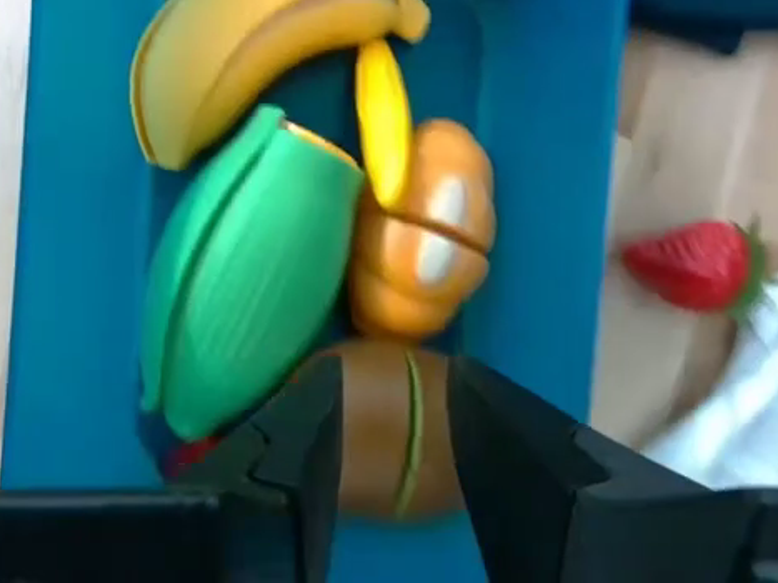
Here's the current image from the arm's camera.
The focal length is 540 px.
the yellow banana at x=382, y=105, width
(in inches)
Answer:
Something like 0.6 inches.
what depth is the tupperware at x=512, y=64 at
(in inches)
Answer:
The tupperware at x=512, y=64 sits about 6.8 inches away.
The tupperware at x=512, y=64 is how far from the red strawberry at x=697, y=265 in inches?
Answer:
About 3.5 inches apart.
